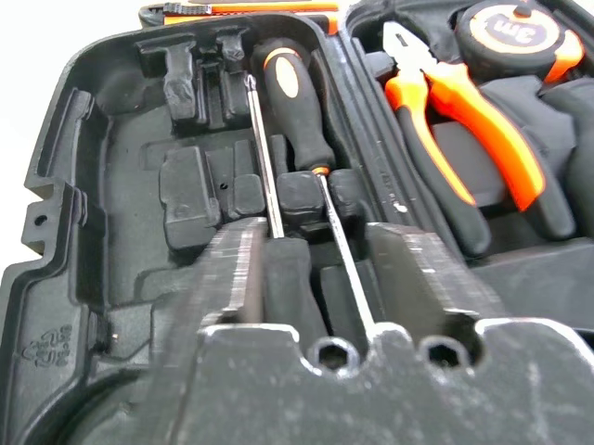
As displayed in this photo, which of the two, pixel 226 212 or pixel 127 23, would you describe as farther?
pixel 127 23

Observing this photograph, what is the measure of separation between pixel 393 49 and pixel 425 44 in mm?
20

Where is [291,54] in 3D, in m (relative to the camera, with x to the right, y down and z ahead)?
(-0.001, -0.088, 0.196)

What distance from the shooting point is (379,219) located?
14.3 centimetres

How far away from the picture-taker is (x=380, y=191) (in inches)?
5.71

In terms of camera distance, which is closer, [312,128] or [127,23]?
[312,128]

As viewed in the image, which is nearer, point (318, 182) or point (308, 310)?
point (308, 310)

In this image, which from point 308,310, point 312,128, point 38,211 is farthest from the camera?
point 312,128

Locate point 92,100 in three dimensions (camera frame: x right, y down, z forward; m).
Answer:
(-0.104, -0.061, 0.189)

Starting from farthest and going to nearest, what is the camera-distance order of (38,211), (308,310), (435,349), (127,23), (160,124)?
(127,23)
(160,124)
(38,211)
(308,310)
(435,349)

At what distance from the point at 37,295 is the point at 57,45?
210 mm

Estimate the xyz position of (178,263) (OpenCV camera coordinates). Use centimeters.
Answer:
(-4.8, 1.9, 15.4)

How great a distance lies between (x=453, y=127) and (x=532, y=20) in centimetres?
9.2

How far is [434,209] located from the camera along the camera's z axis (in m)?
0.139

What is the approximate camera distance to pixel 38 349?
0.121 m

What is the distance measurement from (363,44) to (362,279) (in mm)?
148

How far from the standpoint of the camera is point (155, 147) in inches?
7.53

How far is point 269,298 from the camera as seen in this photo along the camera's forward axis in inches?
4.70

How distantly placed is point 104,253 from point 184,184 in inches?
1.79

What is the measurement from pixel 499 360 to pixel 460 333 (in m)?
0.013

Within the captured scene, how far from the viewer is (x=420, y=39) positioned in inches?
8.21

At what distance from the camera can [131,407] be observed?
0.118 metres

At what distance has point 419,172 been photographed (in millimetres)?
153
